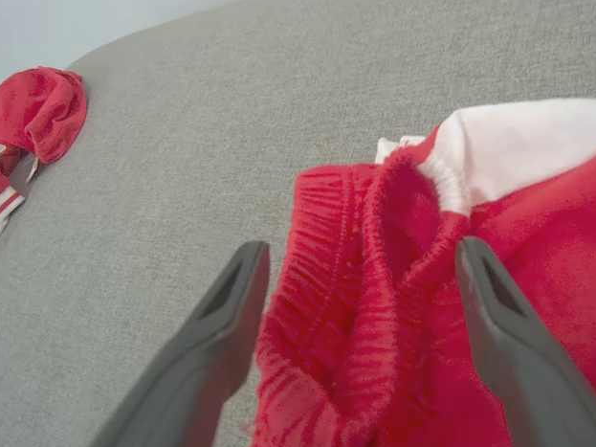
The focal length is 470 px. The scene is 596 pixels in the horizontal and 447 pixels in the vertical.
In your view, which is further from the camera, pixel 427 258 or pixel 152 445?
pixel 427 258

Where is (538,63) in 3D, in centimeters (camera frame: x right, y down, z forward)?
(9.4, -6.3, 17.2)

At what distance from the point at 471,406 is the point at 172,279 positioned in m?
0.16

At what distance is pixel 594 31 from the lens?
164 mm

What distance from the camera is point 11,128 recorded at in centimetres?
43.8

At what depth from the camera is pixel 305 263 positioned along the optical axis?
0.15 meters

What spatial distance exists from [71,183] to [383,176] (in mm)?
288

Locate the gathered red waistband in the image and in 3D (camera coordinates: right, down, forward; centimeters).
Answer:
[377,243], at (2.6, 0.6, 14.6)

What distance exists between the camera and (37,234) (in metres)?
0.37

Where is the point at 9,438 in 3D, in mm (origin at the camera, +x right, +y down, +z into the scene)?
(-161, 121, 284)

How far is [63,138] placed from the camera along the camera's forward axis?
411mm

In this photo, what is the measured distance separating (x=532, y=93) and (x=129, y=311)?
0.22 m

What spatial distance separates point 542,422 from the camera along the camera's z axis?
0.06m

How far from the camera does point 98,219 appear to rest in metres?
0.32

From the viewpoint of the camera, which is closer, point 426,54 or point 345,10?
point 426,54

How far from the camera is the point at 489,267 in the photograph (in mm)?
95

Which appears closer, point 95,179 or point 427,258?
point 427,258
